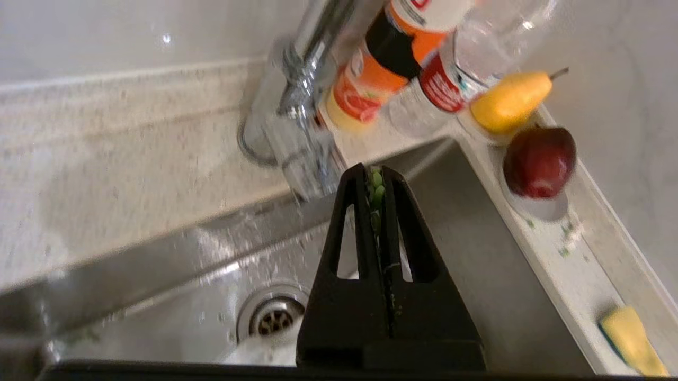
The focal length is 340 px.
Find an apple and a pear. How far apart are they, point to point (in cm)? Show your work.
Apple: at (537, 161), depth ≈ 39.2 cm
Pear: at (508, 100), depth ≈ 40.8 cm
Offset across the image ≈ 7.8 cm
Depth offset = 40.8 − 39.2 = 1.6 cm
Total distance = √(offset across the image² + depth offset²) = √(7.8² + 1.6²) = 8.0 cm
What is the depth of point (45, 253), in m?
0.225
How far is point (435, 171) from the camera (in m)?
0.466
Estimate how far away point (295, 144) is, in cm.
24.2
